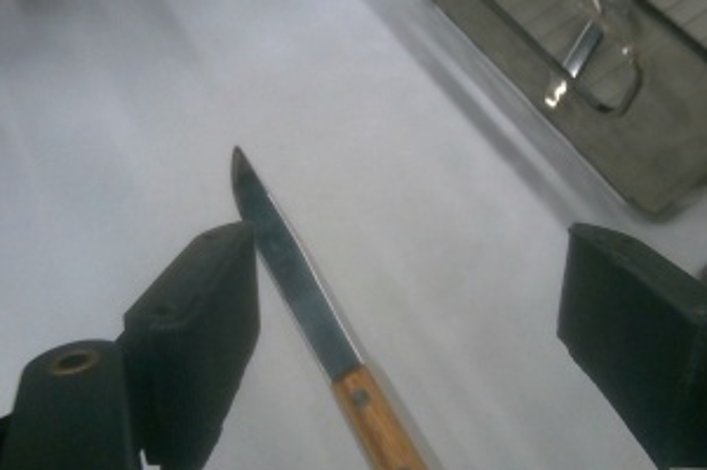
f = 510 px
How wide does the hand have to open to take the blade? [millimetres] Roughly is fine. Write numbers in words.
Fourteen millimetres
